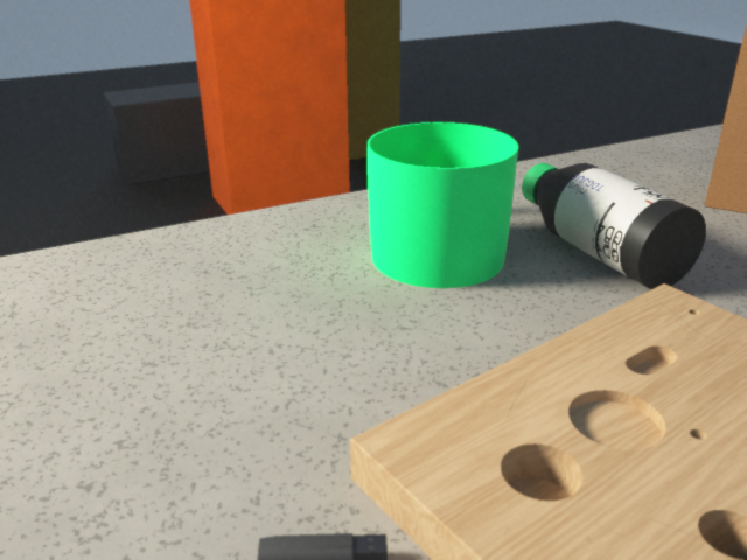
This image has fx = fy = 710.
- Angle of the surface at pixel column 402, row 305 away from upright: 90°
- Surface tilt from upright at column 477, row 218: 1°
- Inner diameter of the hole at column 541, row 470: 3 centimetres
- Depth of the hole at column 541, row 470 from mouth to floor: 2 centimetres
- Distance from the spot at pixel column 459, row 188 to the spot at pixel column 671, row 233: 13 centimetres
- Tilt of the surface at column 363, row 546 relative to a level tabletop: 1°
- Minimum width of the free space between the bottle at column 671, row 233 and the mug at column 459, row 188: 3 centimetres
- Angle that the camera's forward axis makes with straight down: 62°
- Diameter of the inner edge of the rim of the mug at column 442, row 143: 9 centimetres
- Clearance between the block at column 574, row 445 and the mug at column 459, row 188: 9 centimetres
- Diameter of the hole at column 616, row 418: 4 centimetres
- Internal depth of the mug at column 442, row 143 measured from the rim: 7 centimetres
